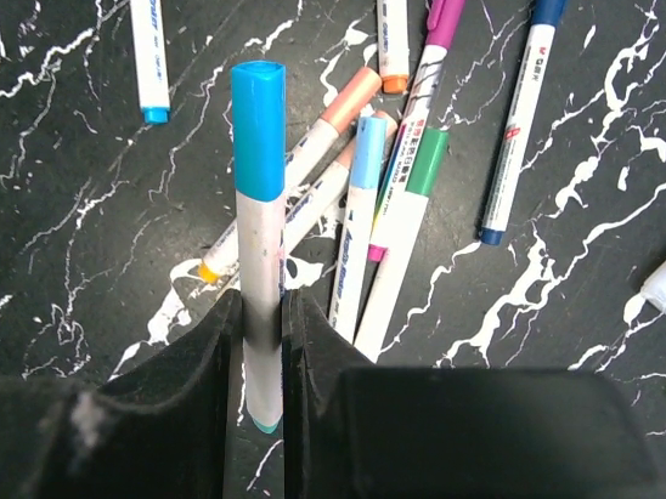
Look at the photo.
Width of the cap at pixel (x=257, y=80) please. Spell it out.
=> One centimetre
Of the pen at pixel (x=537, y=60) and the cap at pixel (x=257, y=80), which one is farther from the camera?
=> The pen
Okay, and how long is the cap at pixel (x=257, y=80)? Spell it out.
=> Three centimetres
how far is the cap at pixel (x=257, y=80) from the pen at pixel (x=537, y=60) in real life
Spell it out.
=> Seventeen centimetres
